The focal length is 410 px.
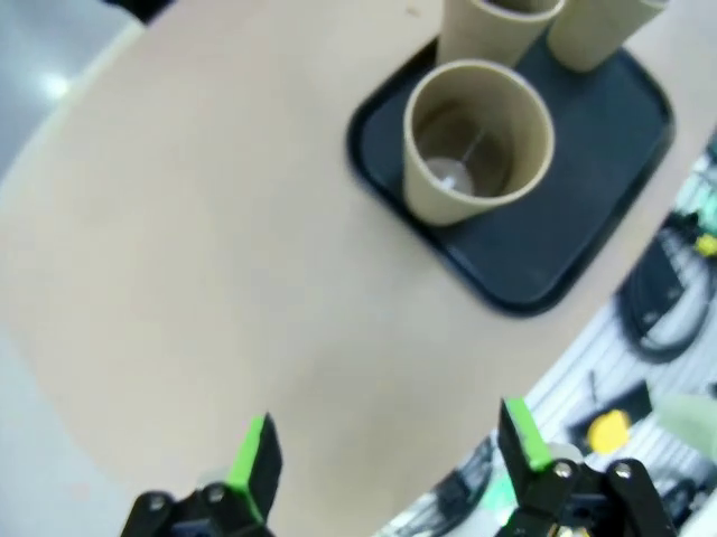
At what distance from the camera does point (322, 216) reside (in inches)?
14.67

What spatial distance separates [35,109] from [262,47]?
1727 millimetres

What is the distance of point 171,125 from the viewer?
0.380m

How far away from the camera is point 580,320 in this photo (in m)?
0.360

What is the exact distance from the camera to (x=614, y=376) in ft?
1.645

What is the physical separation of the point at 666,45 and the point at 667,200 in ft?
0.739

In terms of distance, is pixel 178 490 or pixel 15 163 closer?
pixel 178 490

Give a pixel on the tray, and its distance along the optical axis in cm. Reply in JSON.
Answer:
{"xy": [538, 223], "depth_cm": 36.4}

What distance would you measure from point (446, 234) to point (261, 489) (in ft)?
0.968

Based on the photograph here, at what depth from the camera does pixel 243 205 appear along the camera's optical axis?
1.231ft

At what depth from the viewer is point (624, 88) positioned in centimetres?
35.9

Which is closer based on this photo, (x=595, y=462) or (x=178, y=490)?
(x=178, y=490)

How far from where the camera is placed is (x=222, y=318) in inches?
14.71

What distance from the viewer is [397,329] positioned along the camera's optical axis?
36.8 cm

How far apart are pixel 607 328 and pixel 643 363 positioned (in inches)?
3.74

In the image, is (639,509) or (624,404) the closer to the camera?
(639,509)

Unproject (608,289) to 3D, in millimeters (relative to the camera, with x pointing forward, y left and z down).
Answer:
(360, -253, 15)

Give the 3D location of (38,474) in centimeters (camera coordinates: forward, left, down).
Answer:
(56.7, 65.4, 40.9)
